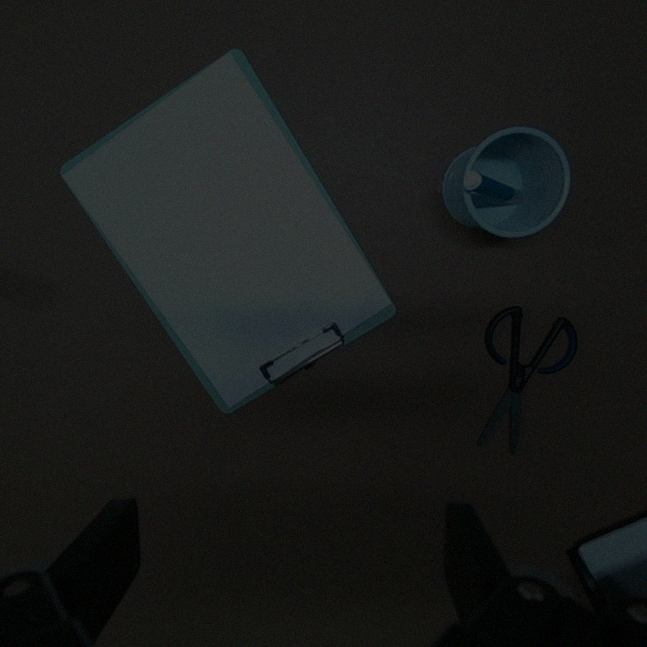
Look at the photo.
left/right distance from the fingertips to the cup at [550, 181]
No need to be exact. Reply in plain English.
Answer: Looks like 206 mm right.
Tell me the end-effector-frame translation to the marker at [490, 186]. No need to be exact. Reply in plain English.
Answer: The fingertips need to go 151 mm right, 146 mm up and 301 mm forward.
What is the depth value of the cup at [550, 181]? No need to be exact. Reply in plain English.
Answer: Somewhere near 455 mm.
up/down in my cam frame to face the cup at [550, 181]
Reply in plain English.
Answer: Up in the wrist-cam view.
